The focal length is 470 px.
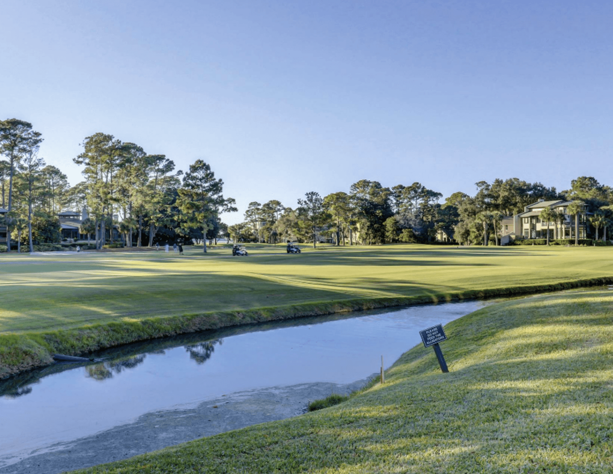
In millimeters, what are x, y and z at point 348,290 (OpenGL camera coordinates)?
(2649, -3389, -29947)

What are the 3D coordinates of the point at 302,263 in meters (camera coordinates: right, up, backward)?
(-0.44, -2.76, -49.61)

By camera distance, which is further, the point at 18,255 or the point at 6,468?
the point at 18,255

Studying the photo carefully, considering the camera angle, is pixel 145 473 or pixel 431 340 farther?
pixel 431 340

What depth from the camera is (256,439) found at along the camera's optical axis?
6704 mm

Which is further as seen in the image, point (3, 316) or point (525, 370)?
point (3, 316)

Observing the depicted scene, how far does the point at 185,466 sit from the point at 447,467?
311 centimetres

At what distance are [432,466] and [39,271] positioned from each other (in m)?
36.0

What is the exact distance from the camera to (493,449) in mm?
5113

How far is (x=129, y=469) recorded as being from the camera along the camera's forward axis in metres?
5.82

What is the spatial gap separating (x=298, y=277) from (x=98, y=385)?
22.4m

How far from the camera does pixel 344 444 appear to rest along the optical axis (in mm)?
5999

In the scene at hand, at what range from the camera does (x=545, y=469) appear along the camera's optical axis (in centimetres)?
459

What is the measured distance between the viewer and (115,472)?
5.76 m

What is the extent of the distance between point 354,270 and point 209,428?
105ft

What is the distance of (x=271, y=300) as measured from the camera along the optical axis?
26349mm

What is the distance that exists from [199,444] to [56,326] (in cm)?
1330

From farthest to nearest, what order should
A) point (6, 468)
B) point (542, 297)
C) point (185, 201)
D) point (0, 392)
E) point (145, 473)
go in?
point (185, 201) → point (542, 297) → point (0, 392) → point (6, 468) → point (145, 473)

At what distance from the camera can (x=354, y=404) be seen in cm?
850

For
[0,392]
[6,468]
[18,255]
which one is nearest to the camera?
[6,468]

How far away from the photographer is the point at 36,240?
7899 centimetres

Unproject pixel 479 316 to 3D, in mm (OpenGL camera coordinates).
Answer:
(6624, -3068, -18047)

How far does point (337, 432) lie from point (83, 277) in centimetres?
2695
